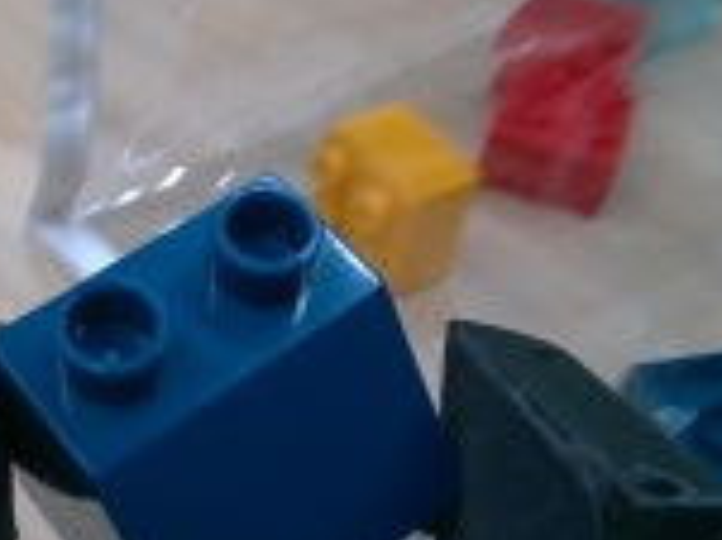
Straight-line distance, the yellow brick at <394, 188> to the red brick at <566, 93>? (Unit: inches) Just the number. 3.0
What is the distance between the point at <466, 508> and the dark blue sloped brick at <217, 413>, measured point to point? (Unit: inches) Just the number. 1.0
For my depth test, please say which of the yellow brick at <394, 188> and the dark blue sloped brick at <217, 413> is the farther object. yellow brick
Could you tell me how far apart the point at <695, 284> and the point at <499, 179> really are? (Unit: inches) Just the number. 2.1
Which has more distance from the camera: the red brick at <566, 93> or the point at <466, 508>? red brick at <566, 93>
